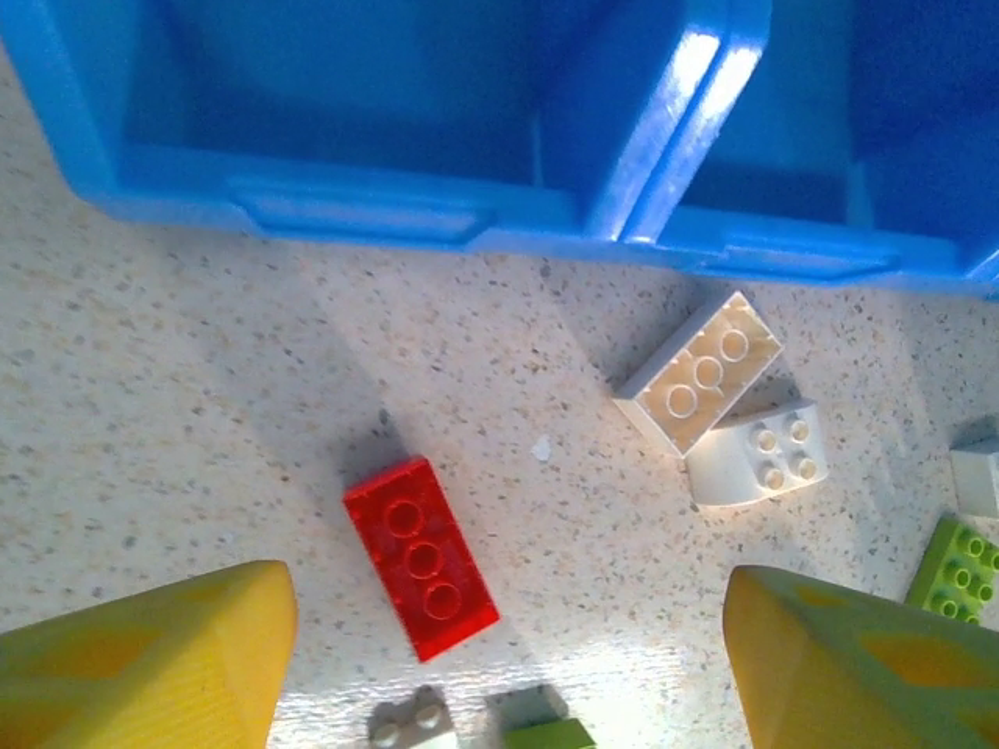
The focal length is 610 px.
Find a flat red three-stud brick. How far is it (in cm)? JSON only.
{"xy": [423, 556], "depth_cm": 20.8}
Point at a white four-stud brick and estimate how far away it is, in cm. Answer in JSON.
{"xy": [757, 456], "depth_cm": 24.4}
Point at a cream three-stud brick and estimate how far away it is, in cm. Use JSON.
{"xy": [703, 376], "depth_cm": 23.7}
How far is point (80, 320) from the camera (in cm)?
20.2
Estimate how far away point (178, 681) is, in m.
0.063
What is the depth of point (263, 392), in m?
0.216
